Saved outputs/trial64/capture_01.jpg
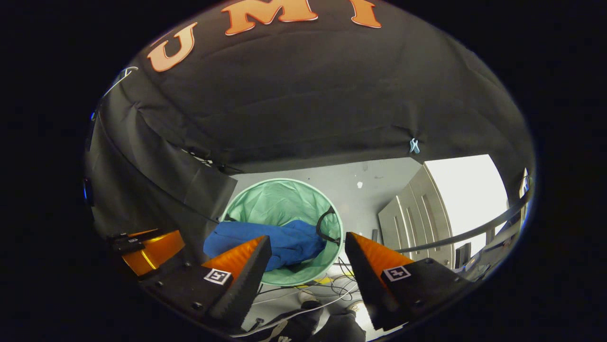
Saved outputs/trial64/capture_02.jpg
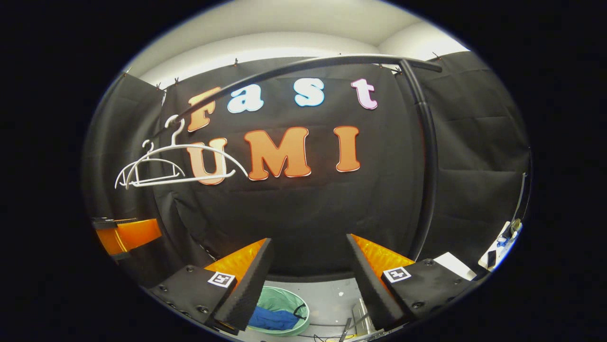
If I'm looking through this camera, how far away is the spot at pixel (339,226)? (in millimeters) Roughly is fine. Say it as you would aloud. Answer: Nine hundred sixty-six millimetres
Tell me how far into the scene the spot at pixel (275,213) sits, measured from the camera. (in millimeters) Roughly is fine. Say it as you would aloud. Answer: Nine hundred twenty-six millimetres
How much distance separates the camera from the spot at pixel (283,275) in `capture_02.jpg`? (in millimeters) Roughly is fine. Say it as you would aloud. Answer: One thousand one hundred four millimetres
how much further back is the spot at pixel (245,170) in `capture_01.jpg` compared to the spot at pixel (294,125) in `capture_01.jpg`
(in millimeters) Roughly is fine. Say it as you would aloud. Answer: Four hundred sixteen millimetres
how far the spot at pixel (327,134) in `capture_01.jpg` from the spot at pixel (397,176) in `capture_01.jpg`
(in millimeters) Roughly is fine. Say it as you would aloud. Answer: Six hundred fifty-eight millimetres
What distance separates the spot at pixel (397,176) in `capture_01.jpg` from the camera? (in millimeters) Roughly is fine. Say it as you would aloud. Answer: One thousand twenty millimetres
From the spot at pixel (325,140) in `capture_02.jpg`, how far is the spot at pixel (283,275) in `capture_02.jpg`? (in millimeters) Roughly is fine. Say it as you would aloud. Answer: One thousand three hundred forty millimetres
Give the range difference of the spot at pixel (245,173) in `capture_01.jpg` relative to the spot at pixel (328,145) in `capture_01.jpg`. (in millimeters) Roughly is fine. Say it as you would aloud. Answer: Three hundred twenty-four millimetres
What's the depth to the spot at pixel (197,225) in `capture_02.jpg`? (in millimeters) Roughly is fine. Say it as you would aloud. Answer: Eight hundred ninety-four millimetres
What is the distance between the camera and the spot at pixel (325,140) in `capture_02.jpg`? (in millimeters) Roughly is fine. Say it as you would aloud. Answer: Eight hundred ninety-two millimetres
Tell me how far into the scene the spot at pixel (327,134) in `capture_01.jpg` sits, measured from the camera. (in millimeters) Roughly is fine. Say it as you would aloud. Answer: Nine hundred nine millimetres
